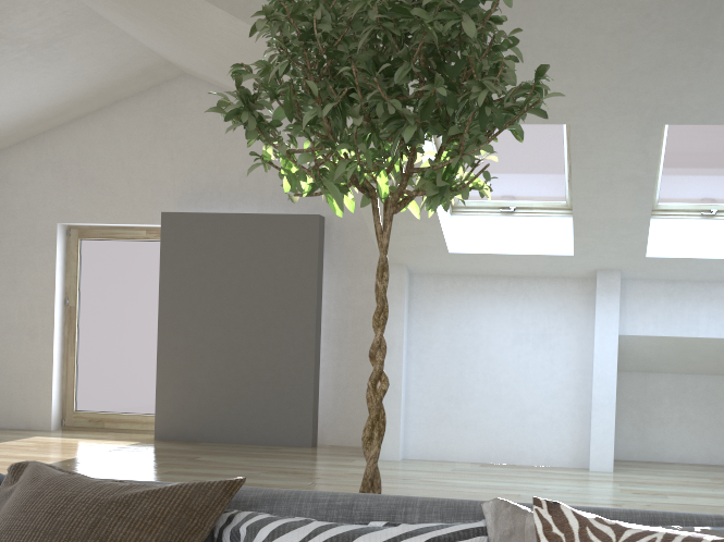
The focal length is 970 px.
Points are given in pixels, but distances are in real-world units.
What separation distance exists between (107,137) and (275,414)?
3401 mm

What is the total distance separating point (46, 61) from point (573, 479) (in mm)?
5880

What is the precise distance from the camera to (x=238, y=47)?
695 centimetres

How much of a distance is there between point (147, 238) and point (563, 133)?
5.02m

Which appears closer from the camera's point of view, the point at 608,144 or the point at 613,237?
the point at 608,144

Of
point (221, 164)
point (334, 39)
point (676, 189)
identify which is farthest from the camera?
point (221, 164)

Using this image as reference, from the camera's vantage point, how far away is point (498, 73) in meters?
2.16

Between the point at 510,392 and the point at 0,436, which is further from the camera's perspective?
the point at 0,436

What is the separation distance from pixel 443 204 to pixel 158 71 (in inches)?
321

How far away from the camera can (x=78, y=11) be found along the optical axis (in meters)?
8.46

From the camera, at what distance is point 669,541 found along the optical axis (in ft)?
4.82

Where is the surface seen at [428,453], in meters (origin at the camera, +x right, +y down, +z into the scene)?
(0.58, 1.62, 8.47)

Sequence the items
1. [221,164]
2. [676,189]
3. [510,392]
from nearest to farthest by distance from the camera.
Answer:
[676,189] → [510,392] → [221,164]

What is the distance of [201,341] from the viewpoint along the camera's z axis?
964 centimetres

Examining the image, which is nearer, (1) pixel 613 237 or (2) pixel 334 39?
(2) pixel 334 39

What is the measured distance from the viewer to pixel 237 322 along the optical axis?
9.57 metres

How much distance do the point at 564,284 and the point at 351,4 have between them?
21.2 ft

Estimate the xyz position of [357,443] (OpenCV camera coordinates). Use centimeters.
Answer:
(-5, 170, 950)

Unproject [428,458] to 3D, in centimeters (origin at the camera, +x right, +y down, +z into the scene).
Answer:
(58, 166, 847)

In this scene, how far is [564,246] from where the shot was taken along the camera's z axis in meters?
7.95

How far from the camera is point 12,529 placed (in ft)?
6.12

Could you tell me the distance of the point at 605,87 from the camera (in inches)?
233

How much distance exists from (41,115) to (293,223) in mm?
2800
